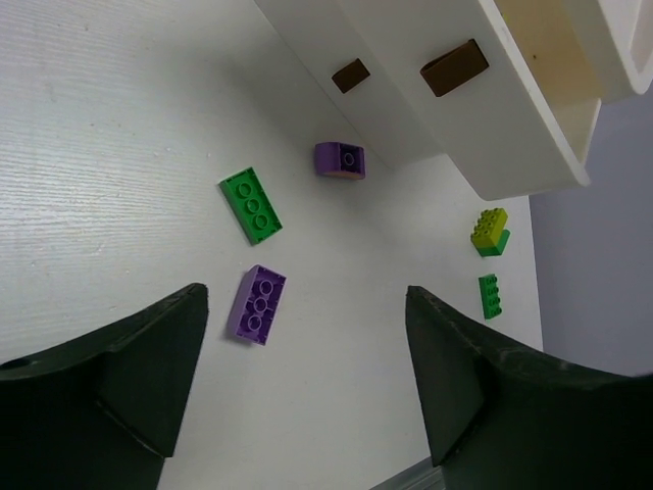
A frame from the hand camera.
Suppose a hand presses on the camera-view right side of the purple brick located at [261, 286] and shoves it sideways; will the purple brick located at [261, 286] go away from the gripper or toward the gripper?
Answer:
Away from the gripper
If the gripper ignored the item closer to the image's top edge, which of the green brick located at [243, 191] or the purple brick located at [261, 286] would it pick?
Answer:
The purple brick
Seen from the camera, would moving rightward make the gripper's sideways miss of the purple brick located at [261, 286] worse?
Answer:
Yes
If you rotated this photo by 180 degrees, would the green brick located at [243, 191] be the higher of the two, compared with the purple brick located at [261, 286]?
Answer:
No
